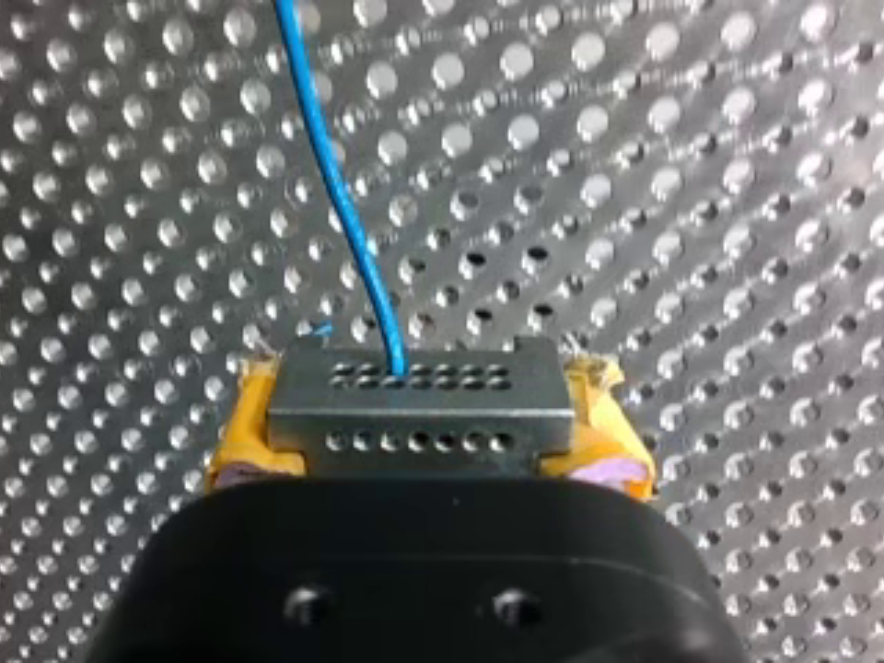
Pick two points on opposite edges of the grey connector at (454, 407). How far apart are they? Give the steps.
Actual size ≈ 4.2 cm
Opposite edges: (272, 405), (570, 409)
Size in pixels = √((570 − 272)² + (409 − 405)²) = 298 px
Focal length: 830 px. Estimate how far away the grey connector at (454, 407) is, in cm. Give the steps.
Depth = focal length × actual size ÷ size in pixels = 830 × 4.2 ÷ 298 = 11.7 cm
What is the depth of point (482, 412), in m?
0.12
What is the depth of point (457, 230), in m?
0.26
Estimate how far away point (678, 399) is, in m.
0.27
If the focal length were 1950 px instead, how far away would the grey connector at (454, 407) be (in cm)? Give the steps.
Depth = focal length × actual size ÷ size in pixels = 1950 × 4.2 ÷ 298 = 27.5 cm
